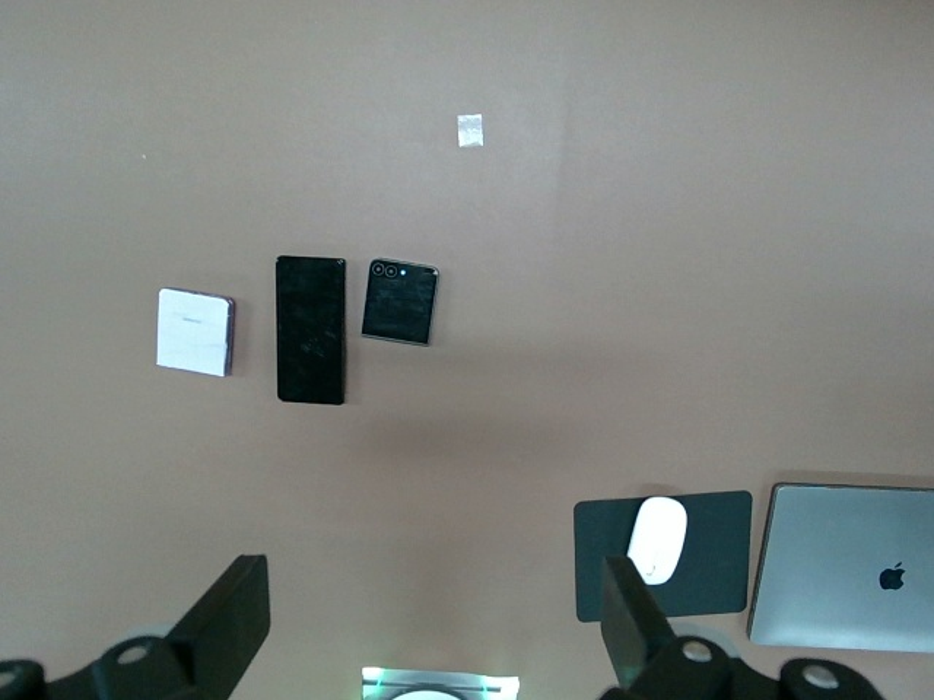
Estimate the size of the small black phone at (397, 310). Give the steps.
Physical size ≈ 8.4 cm
Opposite edges: (393, 341), (405, 263)
Size in the image = √((405 - 393)² + (341 - 263)²) = 79 px
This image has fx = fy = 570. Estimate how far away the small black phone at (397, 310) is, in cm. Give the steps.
Distance = focal length × physical size / size in the image = 570 × 8.4 / 79 = 60.6 cm
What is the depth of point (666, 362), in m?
0.613
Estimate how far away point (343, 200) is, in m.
0.575
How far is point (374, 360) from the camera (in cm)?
61.4
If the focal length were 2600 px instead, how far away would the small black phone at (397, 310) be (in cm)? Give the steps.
Distance = focal length × physical size / size in the image = 2600 × 8.4 / 79 = 276.5 cm
